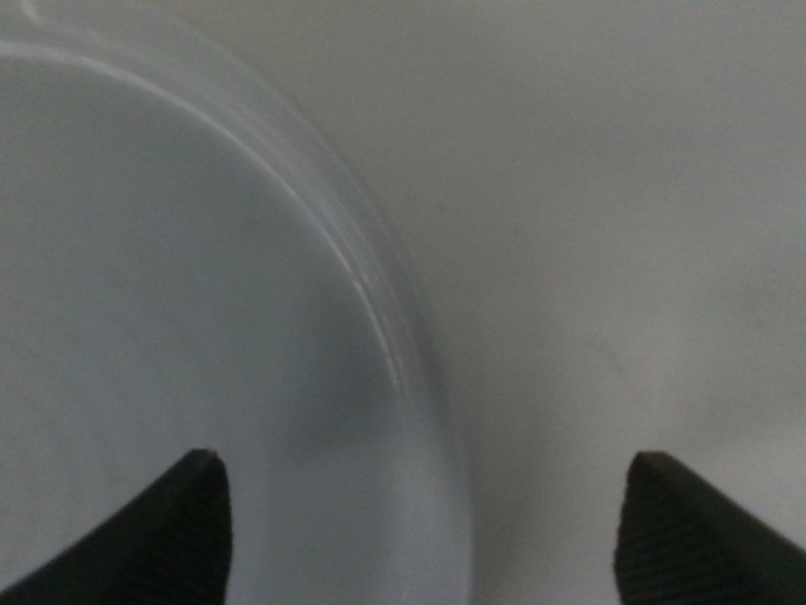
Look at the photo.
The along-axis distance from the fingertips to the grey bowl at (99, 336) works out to 2.7 cm.
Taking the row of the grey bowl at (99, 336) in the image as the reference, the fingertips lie below it.
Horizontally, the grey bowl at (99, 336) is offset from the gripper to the left.
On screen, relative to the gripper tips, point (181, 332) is higher.
